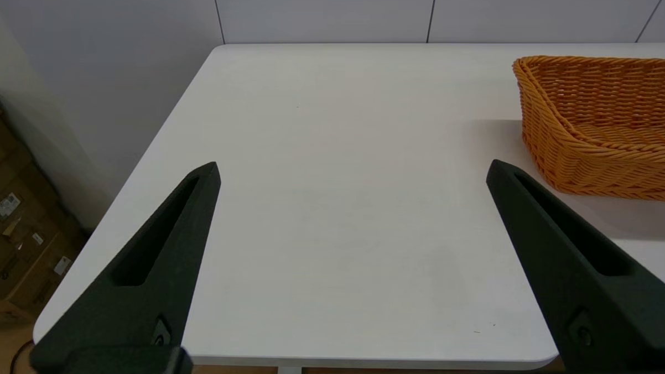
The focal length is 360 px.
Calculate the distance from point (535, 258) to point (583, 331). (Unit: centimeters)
2.3 cm.
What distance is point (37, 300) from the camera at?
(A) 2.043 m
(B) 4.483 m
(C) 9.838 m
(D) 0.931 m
(D) 0.931 m
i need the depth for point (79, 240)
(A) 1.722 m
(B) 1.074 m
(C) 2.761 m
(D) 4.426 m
(B) 1.074 m
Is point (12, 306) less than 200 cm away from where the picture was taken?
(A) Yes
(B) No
(A) Yes
